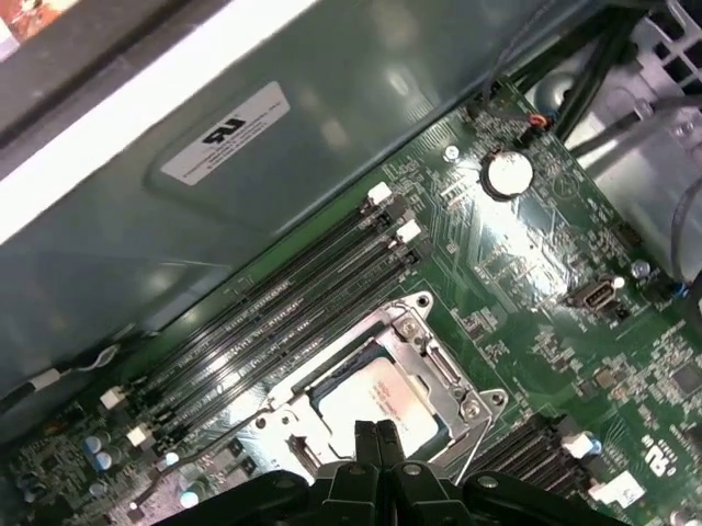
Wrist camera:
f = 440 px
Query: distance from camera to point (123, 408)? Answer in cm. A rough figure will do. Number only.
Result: 19
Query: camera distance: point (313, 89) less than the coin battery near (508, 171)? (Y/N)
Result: Y.
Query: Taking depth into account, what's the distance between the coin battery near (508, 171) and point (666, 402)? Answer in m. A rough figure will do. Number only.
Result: 0.13
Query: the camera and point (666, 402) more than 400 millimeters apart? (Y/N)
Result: N.
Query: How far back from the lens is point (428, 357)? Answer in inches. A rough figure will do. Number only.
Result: 8
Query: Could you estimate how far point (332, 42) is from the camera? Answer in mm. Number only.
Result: 89
